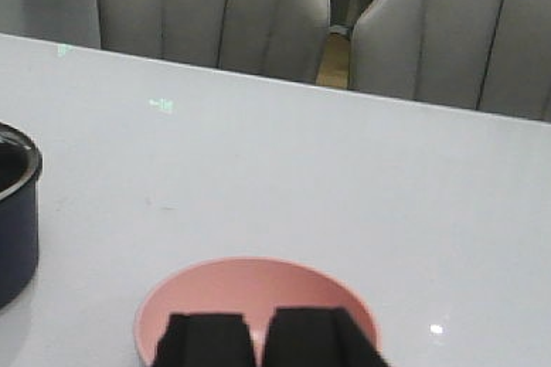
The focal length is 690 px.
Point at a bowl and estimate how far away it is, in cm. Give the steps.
Location: (251, 286)
Opposite edges: (136, 314), (361, 303)
Apparent size = √((361 - 136)² + (314 - 303)²) = 225 px
Physical size ≈ 13.4 cm
Depth = focal length × physical size / apparent size = 690 × 13.4 / 225 = 41.1 cm
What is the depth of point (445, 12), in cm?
117.1
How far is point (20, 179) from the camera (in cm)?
45.0
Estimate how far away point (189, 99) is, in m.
0.872
